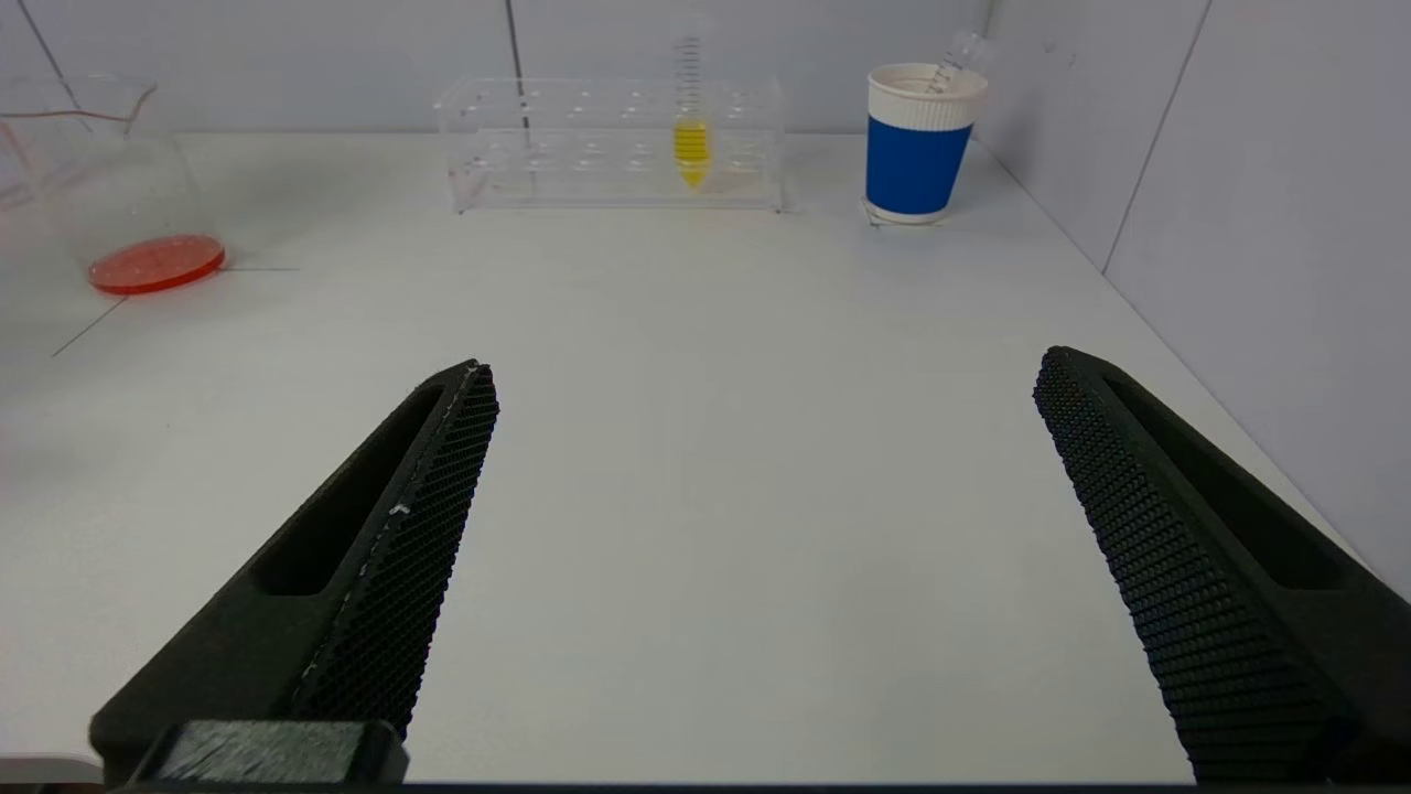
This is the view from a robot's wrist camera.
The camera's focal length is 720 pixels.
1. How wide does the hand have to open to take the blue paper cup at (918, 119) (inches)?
2.5 inches
